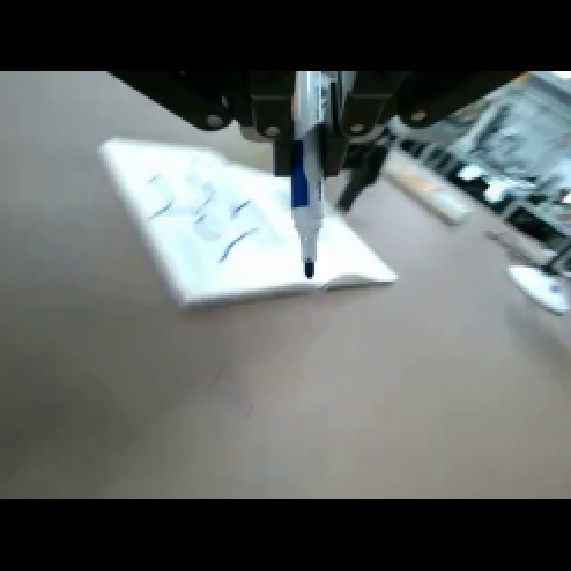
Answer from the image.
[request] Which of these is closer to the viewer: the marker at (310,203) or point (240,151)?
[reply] The marker at (310,203).
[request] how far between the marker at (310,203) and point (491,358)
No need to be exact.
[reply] 365 millimetres.
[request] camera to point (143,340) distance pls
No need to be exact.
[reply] 201 millimetres.
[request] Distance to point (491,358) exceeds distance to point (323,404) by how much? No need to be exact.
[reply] 169 millimetres.
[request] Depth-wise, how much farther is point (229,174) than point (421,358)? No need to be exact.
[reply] 82 millimetres.
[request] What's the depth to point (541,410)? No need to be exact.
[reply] 360 millimetres.
